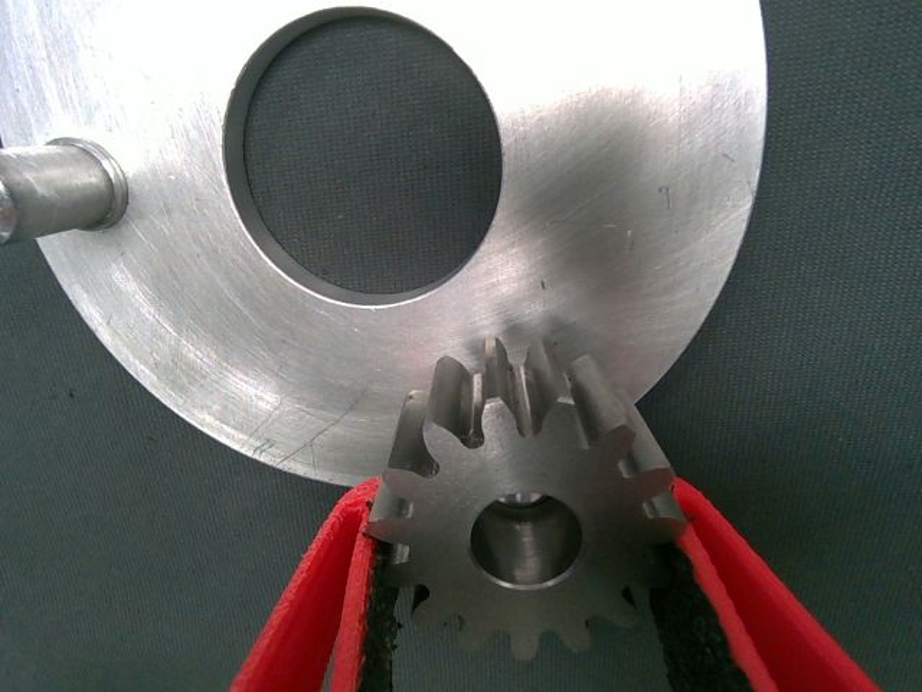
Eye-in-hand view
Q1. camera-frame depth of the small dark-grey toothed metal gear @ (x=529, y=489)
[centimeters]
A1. Roughly 7.2 centimeters.

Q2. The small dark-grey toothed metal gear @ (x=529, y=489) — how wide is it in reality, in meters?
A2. Looks like 0.037 meters.

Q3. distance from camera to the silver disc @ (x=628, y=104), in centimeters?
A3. About 9.2 centimeters.

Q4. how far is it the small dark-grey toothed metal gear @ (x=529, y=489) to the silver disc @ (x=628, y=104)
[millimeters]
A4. My estimate is 65 millimeters.

